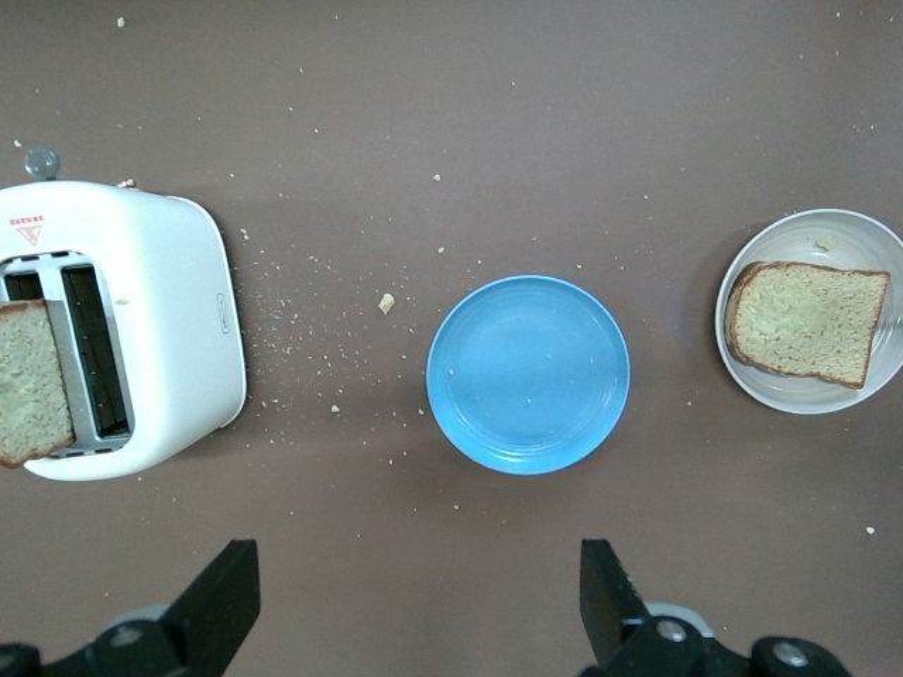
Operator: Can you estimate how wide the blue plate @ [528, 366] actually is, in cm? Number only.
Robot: 19.7
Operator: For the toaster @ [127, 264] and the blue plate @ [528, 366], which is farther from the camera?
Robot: blue plate
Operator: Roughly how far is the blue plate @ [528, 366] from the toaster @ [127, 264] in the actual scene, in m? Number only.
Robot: 0.354
